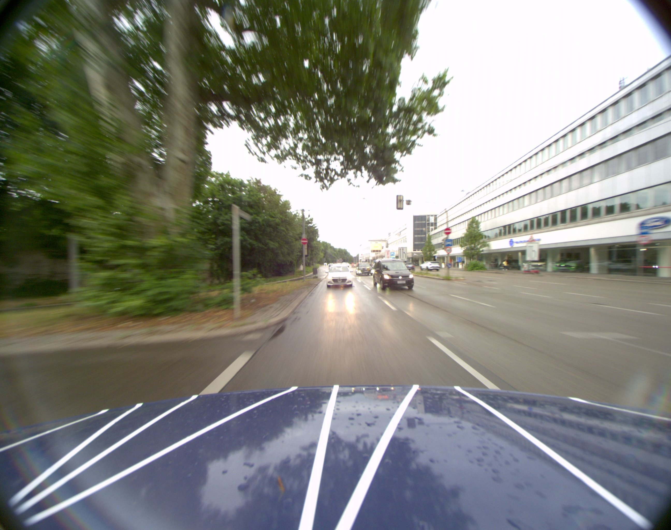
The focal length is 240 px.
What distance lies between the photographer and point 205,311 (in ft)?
24.5

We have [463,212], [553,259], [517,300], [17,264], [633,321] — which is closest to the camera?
[633,321]

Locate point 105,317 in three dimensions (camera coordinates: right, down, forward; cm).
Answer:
(-633, 137, 645)

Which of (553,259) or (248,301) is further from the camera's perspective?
(553,259)

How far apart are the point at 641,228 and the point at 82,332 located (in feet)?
95.9

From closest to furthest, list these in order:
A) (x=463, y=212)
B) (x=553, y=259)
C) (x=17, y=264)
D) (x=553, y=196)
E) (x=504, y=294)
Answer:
1. (x=504, y=294)
2. (x=17, y=264)
3. (x=553, y=196)
4. (x=553, y=259)
5. (x=463, y=212)

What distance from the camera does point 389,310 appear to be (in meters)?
8.01

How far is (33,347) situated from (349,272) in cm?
1430

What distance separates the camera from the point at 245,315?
723cm

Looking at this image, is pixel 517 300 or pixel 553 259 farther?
pixel 553 259

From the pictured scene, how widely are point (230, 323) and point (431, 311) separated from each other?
20.1 feet

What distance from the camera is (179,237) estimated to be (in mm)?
6929

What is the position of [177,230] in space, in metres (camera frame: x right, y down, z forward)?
(-4.46, -1.04, 6.62)

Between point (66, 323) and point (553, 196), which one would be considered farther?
point (553, 196)

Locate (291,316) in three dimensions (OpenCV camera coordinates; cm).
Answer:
(-144, 154, 748)

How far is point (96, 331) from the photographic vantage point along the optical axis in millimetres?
5910

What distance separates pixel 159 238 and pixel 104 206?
1614 millimetres

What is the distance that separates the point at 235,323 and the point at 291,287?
29.8 ft

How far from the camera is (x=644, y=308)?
24.3ft

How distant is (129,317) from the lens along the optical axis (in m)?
6.58

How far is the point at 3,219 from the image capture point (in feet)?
42.7

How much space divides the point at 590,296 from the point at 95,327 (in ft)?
56.9

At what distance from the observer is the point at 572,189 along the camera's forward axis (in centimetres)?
2957
